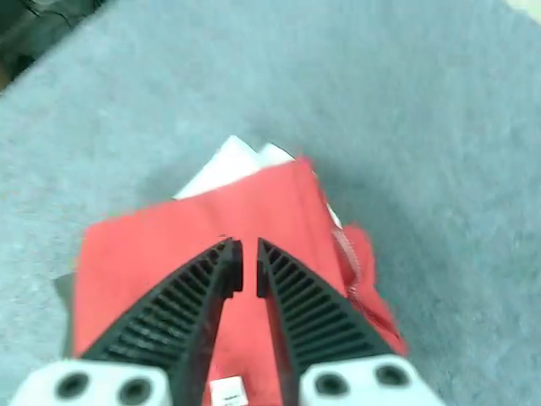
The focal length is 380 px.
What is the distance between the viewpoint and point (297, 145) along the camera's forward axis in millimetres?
304

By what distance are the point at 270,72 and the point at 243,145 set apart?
77 millimetres

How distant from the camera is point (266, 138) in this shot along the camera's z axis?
311mm

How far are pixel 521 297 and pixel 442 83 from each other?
6.38 inches

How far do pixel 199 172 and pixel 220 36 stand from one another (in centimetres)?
12.6

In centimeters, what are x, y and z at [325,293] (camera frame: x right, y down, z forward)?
(1.6, 2.5, 10.4)

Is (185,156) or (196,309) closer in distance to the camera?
(196,309)

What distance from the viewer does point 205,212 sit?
0.242 metres

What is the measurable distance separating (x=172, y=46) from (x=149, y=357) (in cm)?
31.8

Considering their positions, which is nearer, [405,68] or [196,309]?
[196,309]

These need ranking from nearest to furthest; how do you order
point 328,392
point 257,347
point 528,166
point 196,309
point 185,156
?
point 328,392, point 196,309, point 257,347, point 528,166, point 185,156

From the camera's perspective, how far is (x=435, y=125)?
288mm

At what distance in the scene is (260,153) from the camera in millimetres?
300

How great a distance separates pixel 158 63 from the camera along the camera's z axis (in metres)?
0.344

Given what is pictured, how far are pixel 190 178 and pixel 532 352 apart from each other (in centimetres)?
27.0

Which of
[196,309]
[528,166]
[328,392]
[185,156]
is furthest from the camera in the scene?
[185,156]

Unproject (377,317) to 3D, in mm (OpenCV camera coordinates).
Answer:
(67, 71, 232)

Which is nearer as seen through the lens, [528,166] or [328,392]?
[328,392]

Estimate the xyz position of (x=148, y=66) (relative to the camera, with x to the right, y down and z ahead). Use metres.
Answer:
(-0.106, -0.119, 0.345)

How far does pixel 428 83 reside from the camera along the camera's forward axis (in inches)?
11.67

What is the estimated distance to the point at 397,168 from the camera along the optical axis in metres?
0.286

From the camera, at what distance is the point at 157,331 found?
0.090 metres

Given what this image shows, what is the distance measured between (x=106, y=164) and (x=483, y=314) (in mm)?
310
